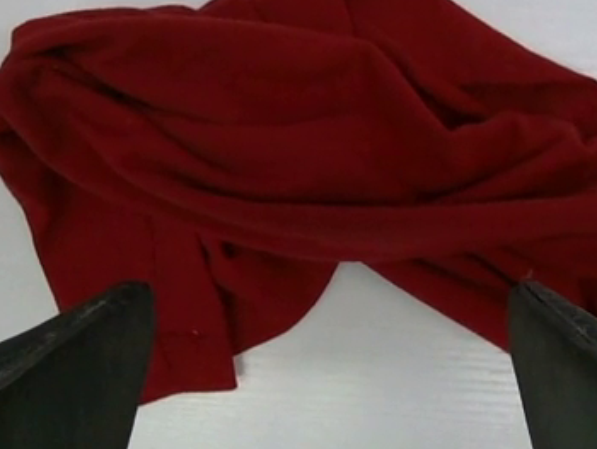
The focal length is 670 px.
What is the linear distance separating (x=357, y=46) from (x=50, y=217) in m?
0.131

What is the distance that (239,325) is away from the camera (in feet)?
0.905

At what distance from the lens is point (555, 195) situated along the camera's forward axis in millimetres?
231

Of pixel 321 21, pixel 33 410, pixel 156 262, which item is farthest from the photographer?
pixel 156 262

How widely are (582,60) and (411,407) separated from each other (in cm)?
15.8

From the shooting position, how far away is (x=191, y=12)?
0.250 meters

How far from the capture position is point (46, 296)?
0.286 m

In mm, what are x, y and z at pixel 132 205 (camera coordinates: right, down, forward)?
(-55, -6, 229)

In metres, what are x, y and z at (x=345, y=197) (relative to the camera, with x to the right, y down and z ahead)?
(0.017, -0.009, 0.231)

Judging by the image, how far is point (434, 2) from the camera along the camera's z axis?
0.248 metres

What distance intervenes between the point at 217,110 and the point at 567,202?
0.119 metres

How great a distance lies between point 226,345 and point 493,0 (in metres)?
0.172

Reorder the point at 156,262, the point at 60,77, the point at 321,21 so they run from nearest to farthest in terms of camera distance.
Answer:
1. the point at 60,77
2. the point at 321,21
3. the point at 156,262

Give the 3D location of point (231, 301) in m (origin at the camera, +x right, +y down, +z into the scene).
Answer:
(-0.026, 0.031, 0.271)

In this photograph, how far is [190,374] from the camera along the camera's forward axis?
0.904 feet

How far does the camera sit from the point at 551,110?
0.251m

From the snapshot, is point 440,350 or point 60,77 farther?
point 440,350

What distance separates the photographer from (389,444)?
0.285 meters

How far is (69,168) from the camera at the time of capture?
0.729 feet

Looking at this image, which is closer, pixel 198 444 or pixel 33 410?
pixel 33 410

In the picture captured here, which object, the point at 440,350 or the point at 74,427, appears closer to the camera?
the point at 74,427

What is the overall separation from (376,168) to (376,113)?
0.019m

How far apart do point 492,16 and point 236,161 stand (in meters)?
0.117
